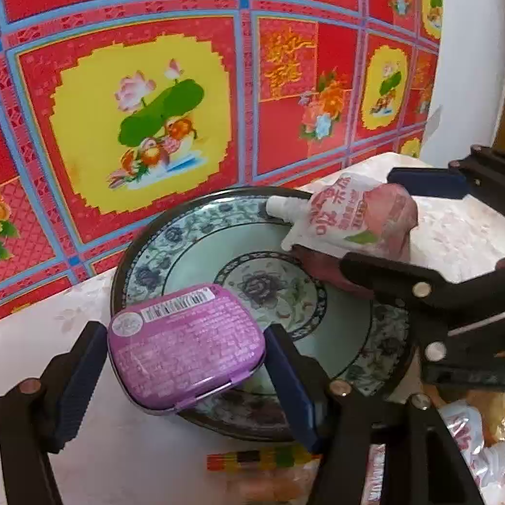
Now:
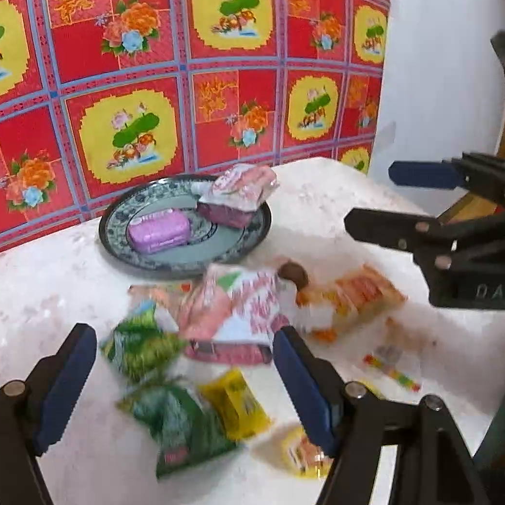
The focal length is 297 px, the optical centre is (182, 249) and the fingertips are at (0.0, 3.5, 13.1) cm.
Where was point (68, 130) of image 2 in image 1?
[29, 119]
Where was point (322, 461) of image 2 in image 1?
out of view
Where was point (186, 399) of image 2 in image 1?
out of view
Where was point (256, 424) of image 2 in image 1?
out of view
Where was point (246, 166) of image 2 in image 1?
[365, 180]
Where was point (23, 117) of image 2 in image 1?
out of view
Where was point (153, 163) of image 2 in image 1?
[191, 172]
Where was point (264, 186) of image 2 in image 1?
[409, 225]
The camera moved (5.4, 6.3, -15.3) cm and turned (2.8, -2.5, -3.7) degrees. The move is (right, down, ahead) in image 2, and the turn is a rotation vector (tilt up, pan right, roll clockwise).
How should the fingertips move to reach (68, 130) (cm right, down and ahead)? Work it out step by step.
In image 1: (29, 119)
Lens distortion: too large to triangulate
Depth ≈ 28.7 cm
Right of the camera ≈ -12.4 cm
Down from the camera ≈ -12.9 cm
Offset = (right, down, depth) − fingertips = (-12.4, -12.9, 28.7) − (0.0, 3.5, 13.1) = (-12.4, -16.4, 15.6) cm
Would closing now pinch that exact spot? no
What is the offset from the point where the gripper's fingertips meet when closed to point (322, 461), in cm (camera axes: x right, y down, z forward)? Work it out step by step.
In image 1: out of view, so can't triangulate
Depth ≈ 11.6 cm
Right of the camera ≈ 7.5 cm
Down from the camera ≈ 11.4 cm
Offset = (right, down, depth) − fingertips = (7.5, 11.4, 11.6) − (0.0, 3.5, 13.1) = (7.5, 7.9, -1.5) cm
Would closing now pinch that exact spot? no
